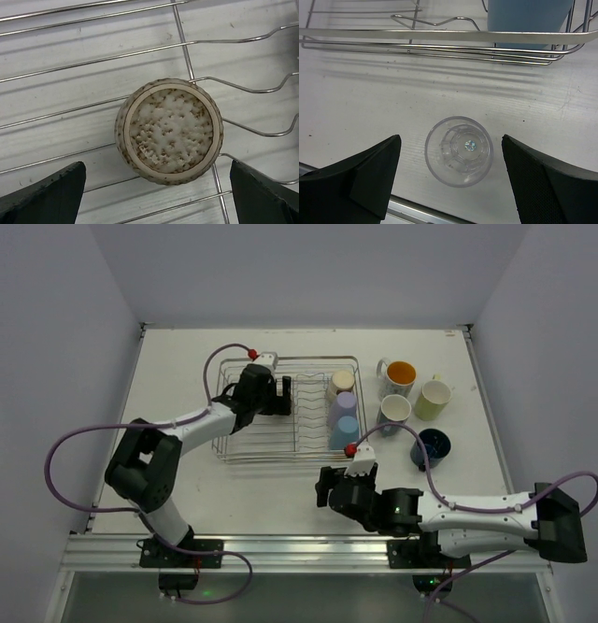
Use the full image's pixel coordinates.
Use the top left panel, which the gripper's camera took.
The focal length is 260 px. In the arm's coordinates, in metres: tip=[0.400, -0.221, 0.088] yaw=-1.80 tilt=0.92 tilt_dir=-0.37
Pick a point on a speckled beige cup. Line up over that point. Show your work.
Speckled beige cup: at (169, 130)
Where the gripper would land: (154, 181)
Error right in the image ≈ 0.008 m
Error up in the image ≈ 0.031 m
Image right, in the arm's axes = (cos(yaw), sin(yaw)) = (cos(-1.80), sin(-1.80)) = (-0.227, -0.974)
Image up, in the arm's axes = (-sin(yaw), cos(yaw)) = (0.974, -0.227)
Move = error right * image right + error up * image up = 0.008 * (-0.227, -0.974) + 0.031 * (0.974, -0.227) = (0.028, -0.015) m
Goal = tip + move = (0.400, -0.221) + (0.028, -0.015) = (0.428, -0.236) m
Distance to move = sqrt(0.028^2 + (-0.015)^2) = 0.032 m
Lined up before moving (within 0.02 m)? 0.032 >= 0.02, so no
